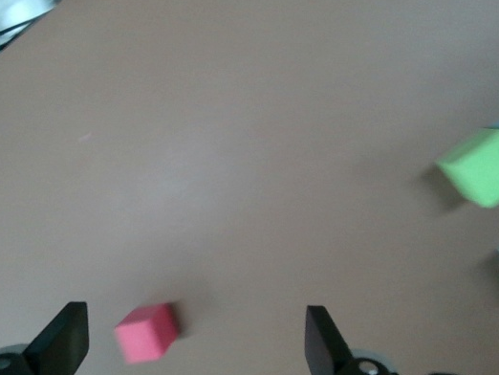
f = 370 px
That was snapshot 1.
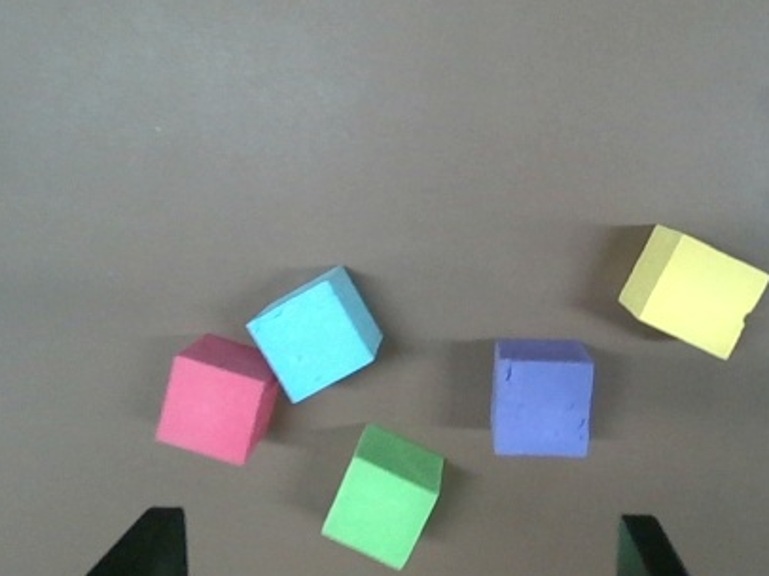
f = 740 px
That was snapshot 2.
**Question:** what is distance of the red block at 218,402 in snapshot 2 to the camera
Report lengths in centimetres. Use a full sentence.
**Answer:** Measured from the camera, the red block at 218,402 in snapshot 2 is 46.7 cm away.

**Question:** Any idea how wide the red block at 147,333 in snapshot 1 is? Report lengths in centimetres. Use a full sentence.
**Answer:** Measured across, the red block at 147,333 in snapshot 1 comes to 9.9 cm.

